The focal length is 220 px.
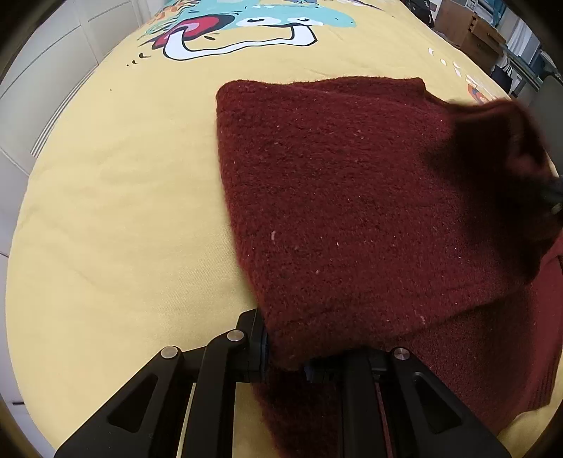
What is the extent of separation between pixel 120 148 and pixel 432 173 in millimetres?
269

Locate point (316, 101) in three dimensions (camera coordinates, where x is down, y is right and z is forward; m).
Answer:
(-0.095, 0.024, 0.130)

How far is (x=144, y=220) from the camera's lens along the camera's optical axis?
0.133 meters

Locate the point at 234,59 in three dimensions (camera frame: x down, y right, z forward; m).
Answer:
(-0.219, -0.060, 0.195)

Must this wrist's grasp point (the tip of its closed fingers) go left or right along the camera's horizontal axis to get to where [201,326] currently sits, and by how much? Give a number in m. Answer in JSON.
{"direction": "left", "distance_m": 0.048}

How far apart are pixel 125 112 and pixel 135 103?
17 mm

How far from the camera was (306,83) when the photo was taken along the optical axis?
0.477ft

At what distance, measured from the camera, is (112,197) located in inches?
5.51

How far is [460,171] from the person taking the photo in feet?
0.402

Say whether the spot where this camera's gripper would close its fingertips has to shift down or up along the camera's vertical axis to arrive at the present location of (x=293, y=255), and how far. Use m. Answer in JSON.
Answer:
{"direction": "up", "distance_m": 0.027}

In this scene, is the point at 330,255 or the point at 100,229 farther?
the point at 100,229

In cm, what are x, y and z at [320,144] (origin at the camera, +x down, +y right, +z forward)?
(-5.6, 2.2, 12.0)

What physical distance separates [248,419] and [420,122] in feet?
0.801

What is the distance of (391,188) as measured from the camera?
4.50 inches

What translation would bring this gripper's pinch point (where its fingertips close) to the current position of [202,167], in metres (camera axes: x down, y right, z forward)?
(-0.085, -0.058, 0.014)

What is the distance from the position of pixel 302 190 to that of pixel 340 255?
39mm

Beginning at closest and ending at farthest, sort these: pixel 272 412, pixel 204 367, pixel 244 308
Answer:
pixel 204 367, pixel 272 412, pixel 244 308

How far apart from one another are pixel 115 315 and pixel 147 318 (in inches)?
1.27

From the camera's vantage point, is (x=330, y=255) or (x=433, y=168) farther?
(x=433, y=168)

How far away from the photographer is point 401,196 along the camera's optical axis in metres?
0.113

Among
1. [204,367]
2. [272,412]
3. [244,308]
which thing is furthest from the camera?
[244,308]

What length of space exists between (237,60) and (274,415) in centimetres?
32.7

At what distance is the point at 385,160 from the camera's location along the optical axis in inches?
4.74

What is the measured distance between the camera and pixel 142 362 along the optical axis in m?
0.106

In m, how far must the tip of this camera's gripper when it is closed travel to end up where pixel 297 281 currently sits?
0.042

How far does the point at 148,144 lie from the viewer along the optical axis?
153 millimetres
